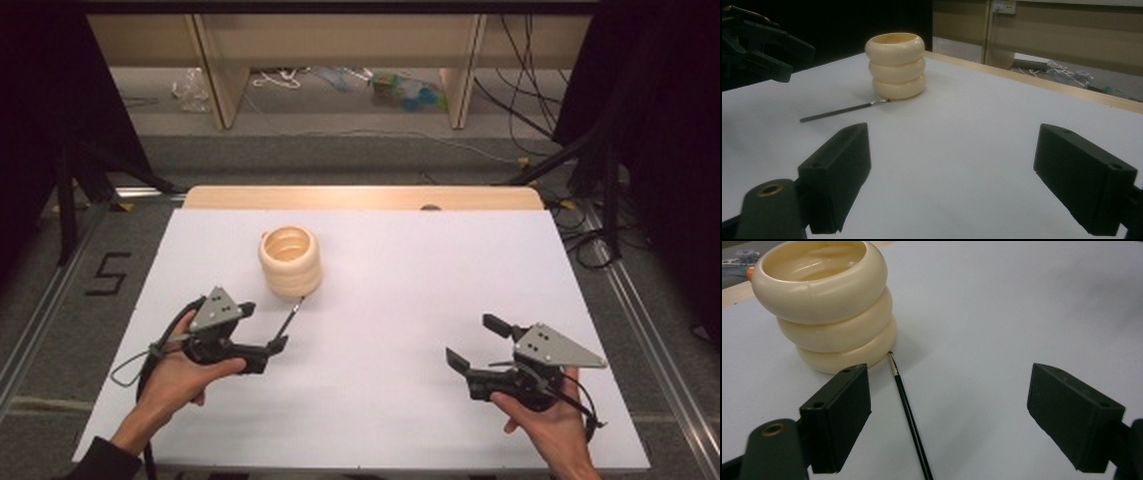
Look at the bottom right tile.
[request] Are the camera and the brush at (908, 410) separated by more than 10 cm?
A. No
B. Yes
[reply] B.
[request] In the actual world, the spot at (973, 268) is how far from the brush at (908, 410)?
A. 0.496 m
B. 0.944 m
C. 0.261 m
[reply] C.
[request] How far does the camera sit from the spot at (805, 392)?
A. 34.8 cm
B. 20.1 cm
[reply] B.
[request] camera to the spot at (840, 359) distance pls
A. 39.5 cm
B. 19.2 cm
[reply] B.
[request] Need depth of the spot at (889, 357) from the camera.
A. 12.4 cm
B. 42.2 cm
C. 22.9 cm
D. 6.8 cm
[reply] C.
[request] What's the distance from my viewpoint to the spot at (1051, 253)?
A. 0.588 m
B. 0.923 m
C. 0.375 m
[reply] C.
